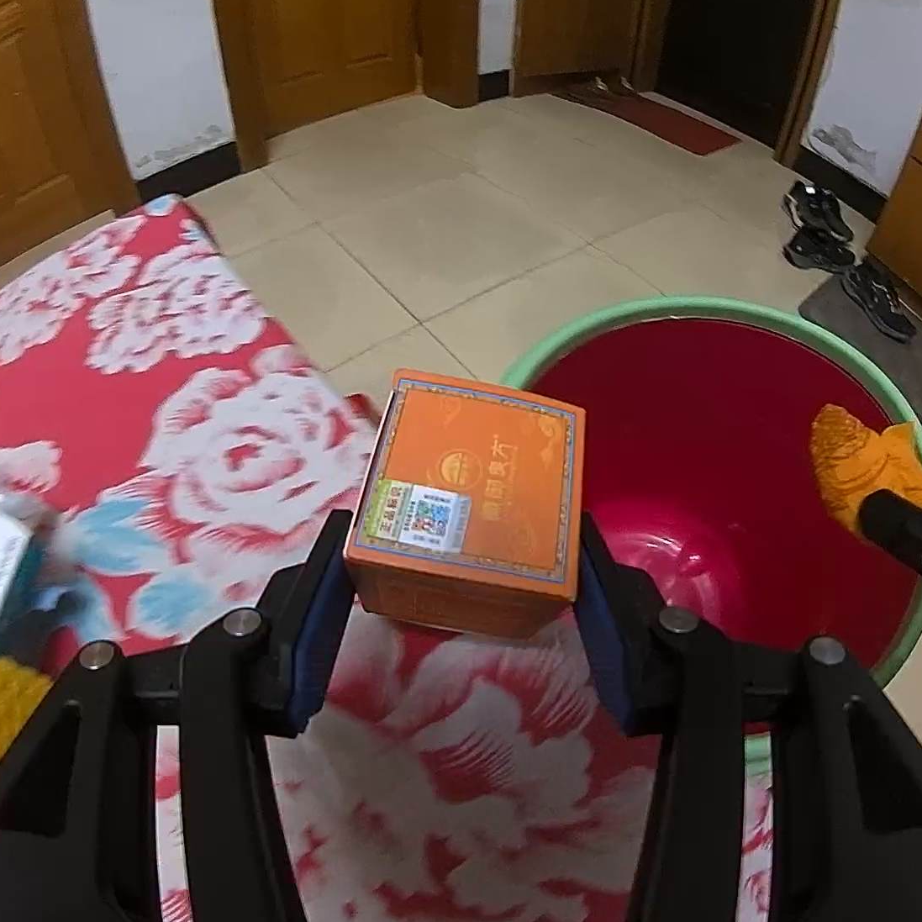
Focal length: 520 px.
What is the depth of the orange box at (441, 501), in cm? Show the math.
True size ≈ 4.1 cm
Edges: (363, 488), (578, 525)
Apparent size = √((578 - 363)² + (525 - 488)²) = 218 px
Depth = focal length × true size / apparent size = 520 × 4.1 / 218 = 9.8 cm
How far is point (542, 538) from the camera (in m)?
0.093
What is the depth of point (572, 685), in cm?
12.9
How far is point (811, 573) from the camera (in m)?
0.286
